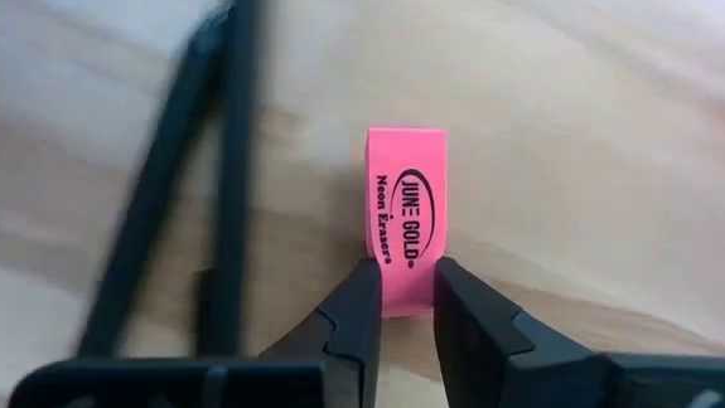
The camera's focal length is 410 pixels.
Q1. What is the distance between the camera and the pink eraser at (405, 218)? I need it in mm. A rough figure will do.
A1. 99 millimeters.

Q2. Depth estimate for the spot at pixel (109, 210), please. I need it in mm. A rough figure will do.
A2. 112 millimeters.

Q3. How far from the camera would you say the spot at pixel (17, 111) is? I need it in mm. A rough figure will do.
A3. 108 millimeters.

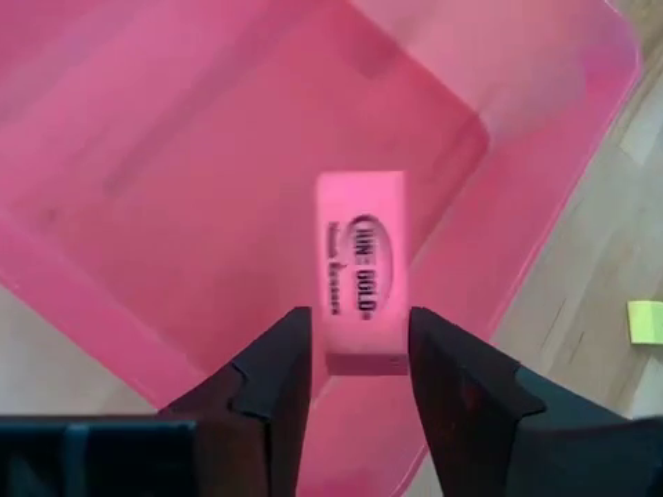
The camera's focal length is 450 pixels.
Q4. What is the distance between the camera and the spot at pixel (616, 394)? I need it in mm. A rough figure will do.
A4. 201 millimeters.

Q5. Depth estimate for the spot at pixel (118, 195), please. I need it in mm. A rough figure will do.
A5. 158 millimeters.

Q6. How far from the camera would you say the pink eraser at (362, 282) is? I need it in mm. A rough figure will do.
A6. 97 millimeters.

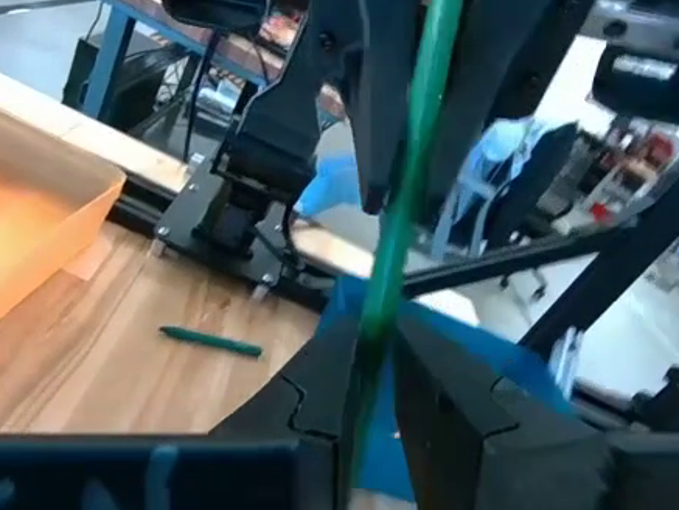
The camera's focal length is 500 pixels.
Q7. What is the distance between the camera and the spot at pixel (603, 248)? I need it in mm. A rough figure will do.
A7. 483 millimeters.

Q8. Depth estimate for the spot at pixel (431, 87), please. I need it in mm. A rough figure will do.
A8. 119 millimeters.

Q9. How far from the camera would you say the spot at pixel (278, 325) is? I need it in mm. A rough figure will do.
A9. 498 millimeters.

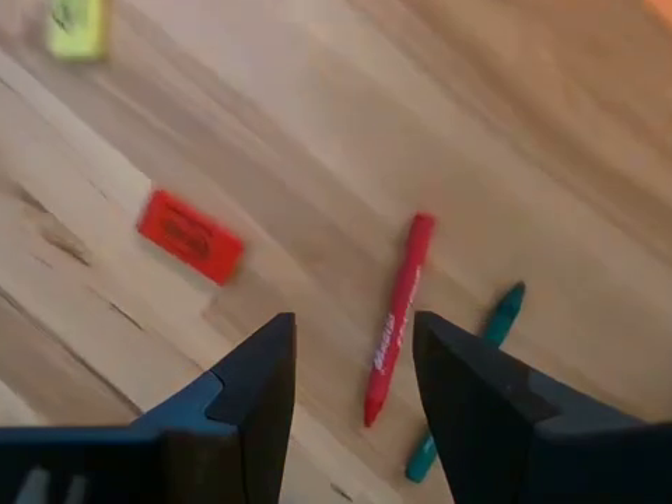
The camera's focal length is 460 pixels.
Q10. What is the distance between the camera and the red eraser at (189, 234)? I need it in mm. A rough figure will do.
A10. 188 millimeters.

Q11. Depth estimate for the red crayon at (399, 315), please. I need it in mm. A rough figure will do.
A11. 177 millimeters.

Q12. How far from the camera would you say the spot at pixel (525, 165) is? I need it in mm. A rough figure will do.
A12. 165 millimeters.

